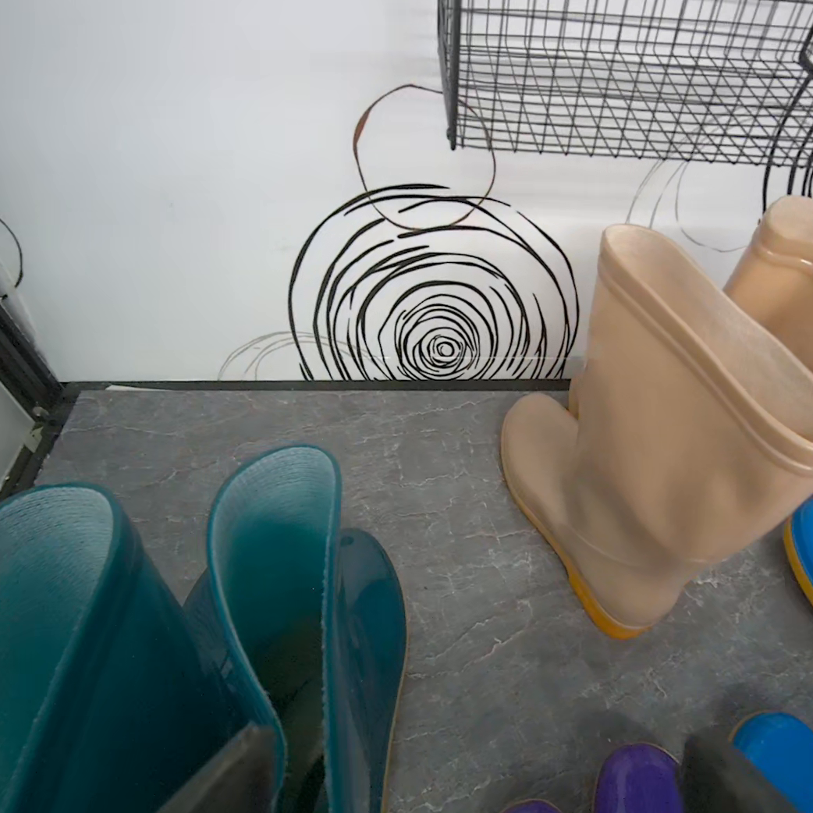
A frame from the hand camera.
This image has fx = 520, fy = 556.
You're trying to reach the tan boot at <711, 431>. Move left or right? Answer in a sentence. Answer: From the hand's current position, the tan boot at <711, 431> is to the right.
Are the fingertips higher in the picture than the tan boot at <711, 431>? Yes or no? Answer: No.
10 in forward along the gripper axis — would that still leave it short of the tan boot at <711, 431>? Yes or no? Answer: No.
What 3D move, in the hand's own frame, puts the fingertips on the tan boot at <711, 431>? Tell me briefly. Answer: It's 4.5 in right, 0.9 in down and 6.8 in forward.
